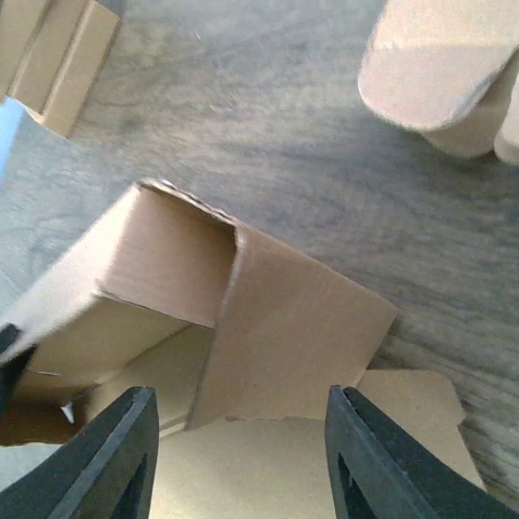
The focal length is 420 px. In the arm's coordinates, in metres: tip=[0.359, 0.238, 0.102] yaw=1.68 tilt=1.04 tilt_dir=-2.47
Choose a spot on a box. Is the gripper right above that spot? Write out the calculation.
Box: pixel (480, 76)
Where the gripper would land: (398, 417)
Error right in the image ≈ 0.054 m
Error up in the image ≈ 0.108 m
Image right, in the arm's axes = (cos(yaw), sin(yaw)) = (cos(1.68), sin(1.68)) = (-0.109, 0.994)
Image up, in the arm's axes = (-sin(yaw), cos(yaw)) = (-0.994, -0.109)
Move = error right × image right + error up × image up = 0.054 × (-0.109, 0.994) + 0.108 × (-0.994, -0.109) = (-0.113, 0.042) m
New position = tip + move = (0.359, 0.238) + (-0.113, 0.042) = (0.246, 0.280) m
Distance to move = √((-0.113)² + 0.042²) = 0.121 m
Lined up (within 0.02 m)? 0.121 ≥ 0.02, so no
